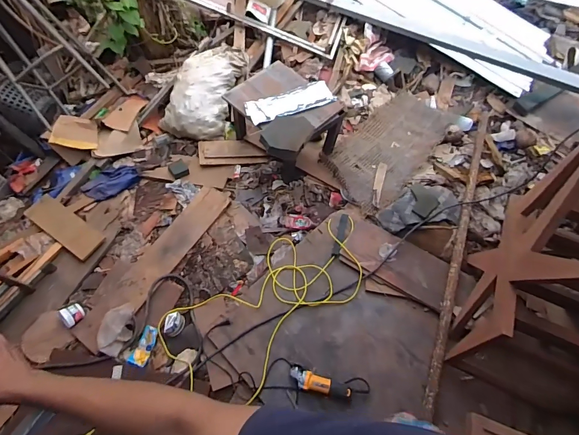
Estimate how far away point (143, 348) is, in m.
1.553
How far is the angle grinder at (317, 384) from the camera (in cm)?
144.8
